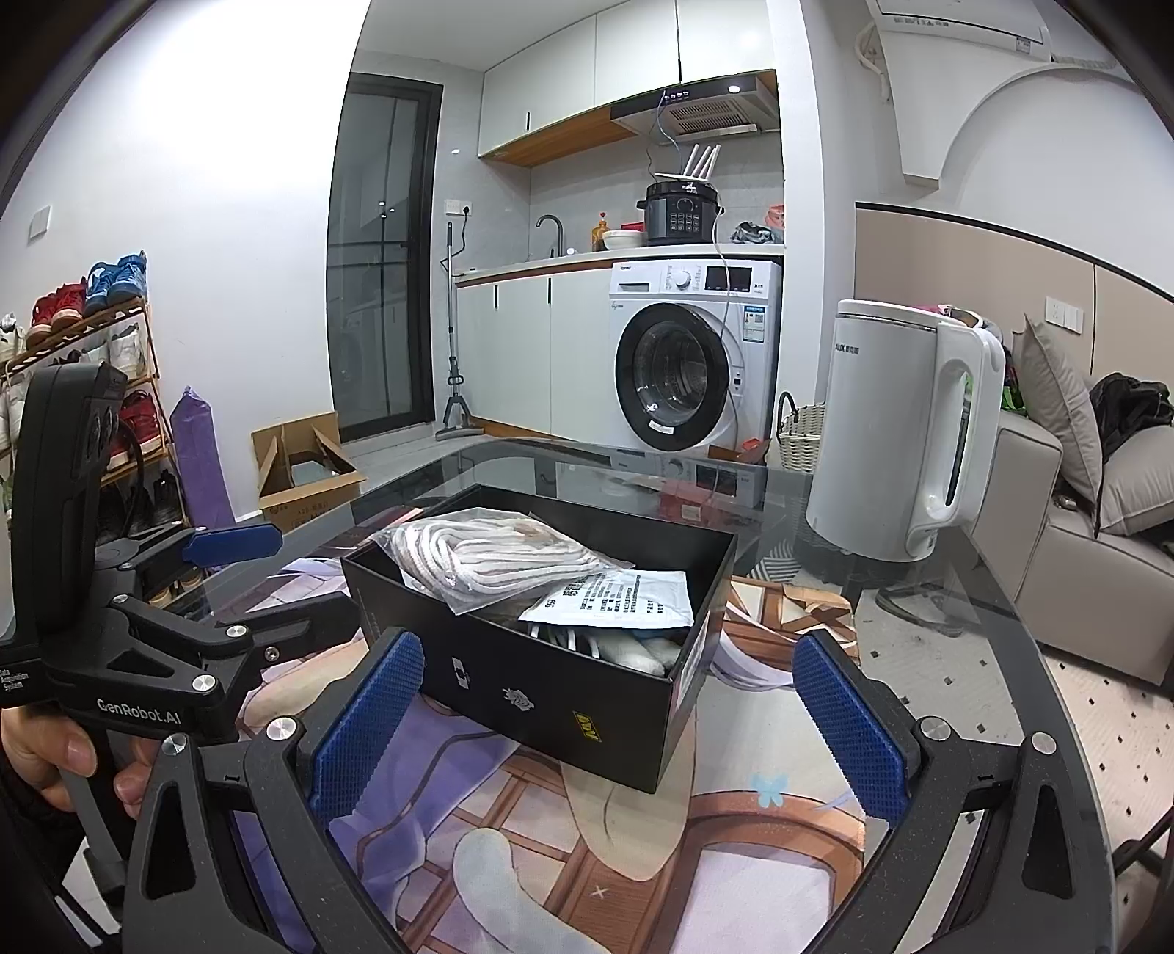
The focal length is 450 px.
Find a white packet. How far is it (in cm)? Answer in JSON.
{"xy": [617, 597], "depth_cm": 19.8}
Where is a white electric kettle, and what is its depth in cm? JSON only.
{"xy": [890, 445], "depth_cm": 32.7}
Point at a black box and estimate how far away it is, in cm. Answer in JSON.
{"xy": [601, 717], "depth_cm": 15.9}
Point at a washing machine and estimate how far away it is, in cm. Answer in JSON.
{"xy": [695, 326], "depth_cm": 124.1}
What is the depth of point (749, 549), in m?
0.388
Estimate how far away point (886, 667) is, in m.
0.237
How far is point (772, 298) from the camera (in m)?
1.162
